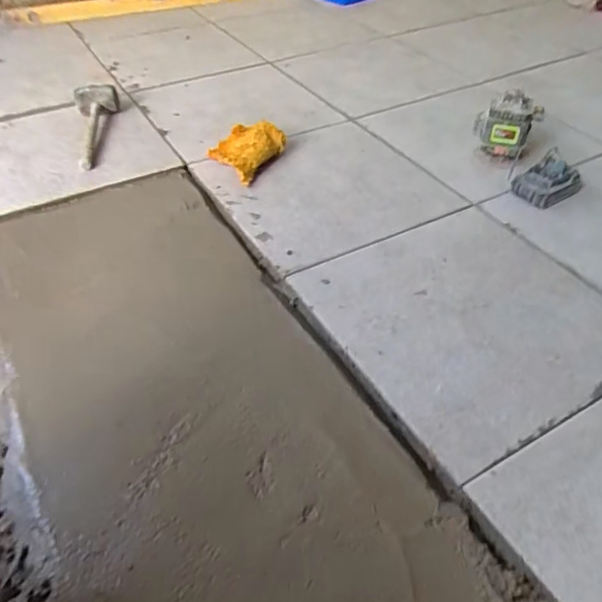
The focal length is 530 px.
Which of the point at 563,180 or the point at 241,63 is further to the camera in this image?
the point at 241,63

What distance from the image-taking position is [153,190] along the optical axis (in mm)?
1015

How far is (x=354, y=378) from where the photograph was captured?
0.733 meters

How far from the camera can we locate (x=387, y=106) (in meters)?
1.315

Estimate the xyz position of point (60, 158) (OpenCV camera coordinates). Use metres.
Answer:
(-0.487, -0.289, 1.083)

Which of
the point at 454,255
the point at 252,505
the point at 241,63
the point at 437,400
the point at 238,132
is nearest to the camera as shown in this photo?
the point at 252,505

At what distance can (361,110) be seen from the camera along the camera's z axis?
4.322 feet

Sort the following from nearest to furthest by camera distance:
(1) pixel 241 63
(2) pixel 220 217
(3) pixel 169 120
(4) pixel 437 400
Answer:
1. (4) pixel 437 400
2. (2) pixel 220 217
3. (3) pixel 169 120
4. (1) pixel 241 63

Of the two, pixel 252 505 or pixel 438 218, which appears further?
pixel 438 218

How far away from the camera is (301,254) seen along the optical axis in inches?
34.67

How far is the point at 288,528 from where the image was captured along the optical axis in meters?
0.561

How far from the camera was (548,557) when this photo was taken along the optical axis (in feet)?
1.750

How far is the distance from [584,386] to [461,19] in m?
1.476

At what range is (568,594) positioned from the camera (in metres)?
0.510

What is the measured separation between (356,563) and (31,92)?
146.4cm

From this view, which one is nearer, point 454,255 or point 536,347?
point 536,347

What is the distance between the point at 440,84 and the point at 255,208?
2.337ft

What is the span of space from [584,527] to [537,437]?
0.355 feet

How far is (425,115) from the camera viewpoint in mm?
1288

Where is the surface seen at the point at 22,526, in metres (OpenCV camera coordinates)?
(-0.300, 0.243, 0.576)

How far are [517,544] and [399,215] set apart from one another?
57.9cm

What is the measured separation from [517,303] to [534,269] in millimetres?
104

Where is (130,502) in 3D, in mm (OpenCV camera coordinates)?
(-187, 222, 587)
